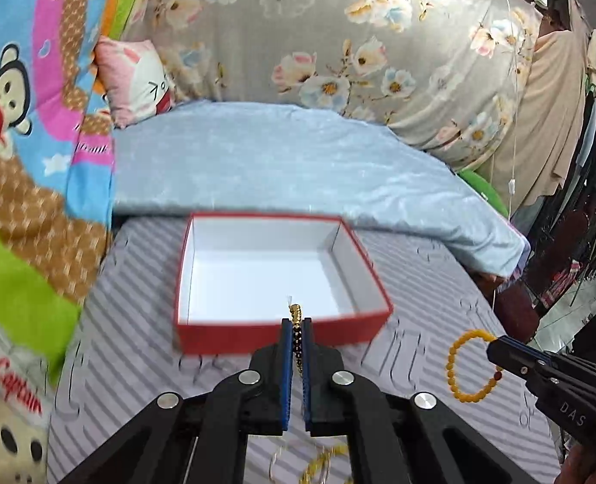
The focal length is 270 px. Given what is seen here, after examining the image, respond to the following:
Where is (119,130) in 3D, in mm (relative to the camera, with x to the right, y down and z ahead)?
(-553, -357, 638)

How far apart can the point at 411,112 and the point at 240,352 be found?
1274 millimetres

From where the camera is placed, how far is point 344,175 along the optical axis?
2.071 feet

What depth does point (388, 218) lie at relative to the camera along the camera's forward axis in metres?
0.52

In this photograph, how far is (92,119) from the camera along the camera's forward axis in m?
0.48

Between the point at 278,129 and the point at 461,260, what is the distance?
705 mm

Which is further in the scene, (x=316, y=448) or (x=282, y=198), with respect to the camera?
(x=282, y=198)

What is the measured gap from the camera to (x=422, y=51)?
86.8cm

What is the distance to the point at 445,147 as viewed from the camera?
44.64 inches

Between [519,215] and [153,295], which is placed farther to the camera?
[519,215]

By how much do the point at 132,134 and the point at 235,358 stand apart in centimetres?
70.5

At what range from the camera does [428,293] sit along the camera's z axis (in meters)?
0.40

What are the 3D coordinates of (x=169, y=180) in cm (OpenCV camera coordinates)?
(-24.2, -12.0, 45.2)

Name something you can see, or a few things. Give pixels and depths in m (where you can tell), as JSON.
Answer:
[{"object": "grey striped sheet", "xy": [425, 287], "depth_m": 0.413}, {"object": "gold chain", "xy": [296, 313]}, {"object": "floral quilt", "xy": [339, 42], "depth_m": 0.862}, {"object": "pale blue blanket", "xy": [296, 158], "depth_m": 0.656}, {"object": "cartoon monkey blanket", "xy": [16, 171]}]

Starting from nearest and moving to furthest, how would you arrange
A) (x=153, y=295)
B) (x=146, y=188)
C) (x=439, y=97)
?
(x=153, y=295) < (x=146, y=188) < (x=439, y=97)

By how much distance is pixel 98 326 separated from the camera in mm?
235

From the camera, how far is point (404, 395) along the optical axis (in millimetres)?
254

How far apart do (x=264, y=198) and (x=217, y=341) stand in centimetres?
28.9
